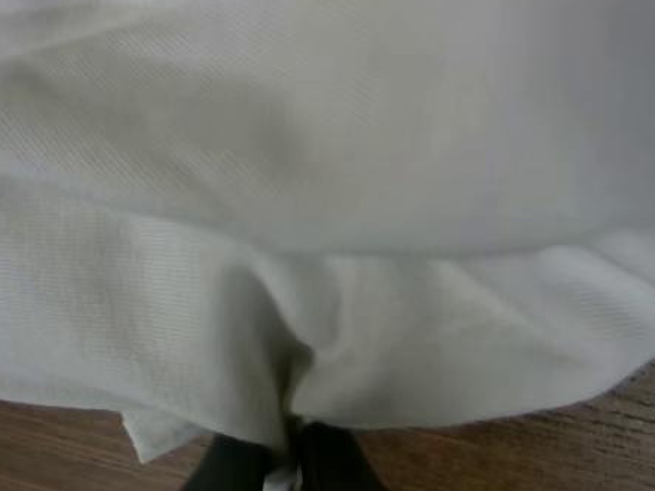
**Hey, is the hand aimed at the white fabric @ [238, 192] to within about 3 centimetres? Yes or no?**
No

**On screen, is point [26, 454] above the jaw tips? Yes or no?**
No

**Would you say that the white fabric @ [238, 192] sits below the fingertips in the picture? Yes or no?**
No

